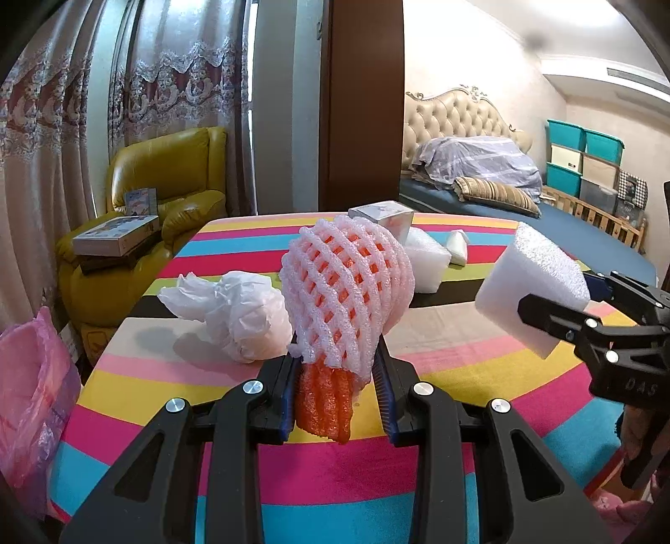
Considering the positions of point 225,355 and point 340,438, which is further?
point 225,355

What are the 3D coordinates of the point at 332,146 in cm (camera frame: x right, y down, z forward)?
(-1.6, -39.1, 70.8)

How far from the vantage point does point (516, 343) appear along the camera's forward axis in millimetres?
205

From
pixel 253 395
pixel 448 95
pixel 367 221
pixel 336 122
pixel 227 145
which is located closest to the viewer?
pixel 253 395

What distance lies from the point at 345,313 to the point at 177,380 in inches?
6.64

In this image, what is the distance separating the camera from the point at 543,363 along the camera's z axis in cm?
17.8

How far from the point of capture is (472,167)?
1543 millimetres

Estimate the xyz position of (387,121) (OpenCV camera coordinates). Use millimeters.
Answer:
(159, -498, 711)

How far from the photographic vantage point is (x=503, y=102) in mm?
1872

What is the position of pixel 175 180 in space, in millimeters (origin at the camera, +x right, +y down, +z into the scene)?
(-920, -542, 1185)

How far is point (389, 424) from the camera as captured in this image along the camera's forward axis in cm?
6.9

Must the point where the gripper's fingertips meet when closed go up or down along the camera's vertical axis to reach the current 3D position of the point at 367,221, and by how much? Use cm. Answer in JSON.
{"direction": "up", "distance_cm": 6.0}

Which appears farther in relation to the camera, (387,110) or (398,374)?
(387,110)

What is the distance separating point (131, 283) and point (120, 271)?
81 mm

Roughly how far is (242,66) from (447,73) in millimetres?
1744

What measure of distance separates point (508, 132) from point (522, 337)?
299.5 centimetres

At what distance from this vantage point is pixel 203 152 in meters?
1.221

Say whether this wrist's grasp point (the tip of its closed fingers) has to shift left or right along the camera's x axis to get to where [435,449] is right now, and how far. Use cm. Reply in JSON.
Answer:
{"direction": "right", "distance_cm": 2.5}

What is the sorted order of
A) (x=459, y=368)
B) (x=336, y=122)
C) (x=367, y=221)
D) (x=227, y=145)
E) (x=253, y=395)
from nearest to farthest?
1. (x=253, y=395)
2. (x=367, y=221)
3. (x=459, y=368)
4. (x=336, y=122)
5. (x=227, y=145)

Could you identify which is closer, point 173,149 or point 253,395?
point 253,395

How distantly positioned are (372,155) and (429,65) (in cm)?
180.8

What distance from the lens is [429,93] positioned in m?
1.708

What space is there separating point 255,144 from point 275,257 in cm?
131.8

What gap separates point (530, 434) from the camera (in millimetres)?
46

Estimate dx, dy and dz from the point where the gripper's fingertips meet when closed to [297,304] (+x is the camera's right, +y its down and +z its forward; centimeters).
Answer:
(-1.6, -2.4, -3.0)

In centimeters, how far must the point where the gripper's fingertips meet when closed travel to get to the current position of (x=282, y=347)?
6.9

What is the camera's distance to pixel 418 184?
1.729 meters
